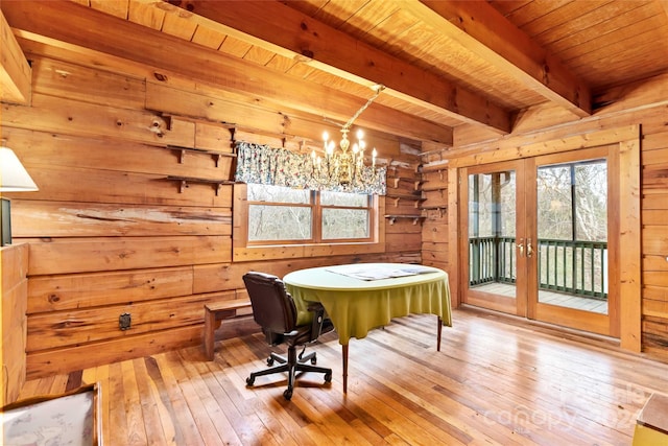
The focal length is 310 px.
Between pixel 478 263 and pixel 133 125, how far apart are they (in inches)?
180

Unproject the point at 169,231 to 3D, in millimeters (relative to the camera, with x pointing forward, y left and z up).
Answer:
(3035, 1602, -81)

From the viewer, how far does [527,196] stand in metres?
3.88

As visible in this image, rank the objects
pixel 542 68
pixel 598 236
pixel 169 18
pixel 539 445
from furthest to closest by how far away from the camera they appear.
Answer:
pixel 598 236
pixel 542 68
pixel 169 18
pixel 539 445

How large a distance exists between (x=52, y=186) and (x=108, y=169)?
1.32ft

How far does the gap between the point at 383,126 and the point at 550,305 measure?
2.94 metres

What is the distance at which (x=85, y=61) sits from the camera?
102 inches

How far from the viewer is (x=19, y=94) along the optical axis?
2.25 metres

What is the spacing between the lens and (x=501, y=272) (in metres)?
4.32

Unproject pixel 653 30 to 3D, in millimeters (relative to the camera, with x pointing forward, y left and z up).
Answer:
(2271, -2333, 1400)

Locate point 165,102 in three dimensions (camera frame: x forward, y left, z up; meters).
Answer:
(3.00, 1.62, 1.16)

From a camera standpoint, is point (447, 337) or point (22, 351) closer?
point (22, 351)

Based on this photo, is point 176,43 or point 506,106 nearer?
point 176,43

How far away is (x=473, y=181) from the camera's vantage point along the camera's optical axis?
4531 millimetres

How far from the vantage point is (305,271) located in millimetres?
3051

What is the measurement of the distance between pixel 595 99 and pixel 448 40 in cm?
211

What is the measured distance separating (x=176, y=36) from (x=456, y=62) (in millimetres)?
2281

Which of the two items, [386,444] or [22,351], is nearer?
[386,444]

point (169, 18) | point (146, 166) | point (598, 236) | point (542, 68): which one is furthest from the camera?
point (598, 236)

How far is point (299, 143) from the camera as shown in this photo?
383cm

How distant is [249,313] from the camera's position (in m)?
3.40

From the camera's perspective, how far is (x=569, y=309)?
359cm

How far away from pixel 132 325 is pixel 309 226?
2.14 m
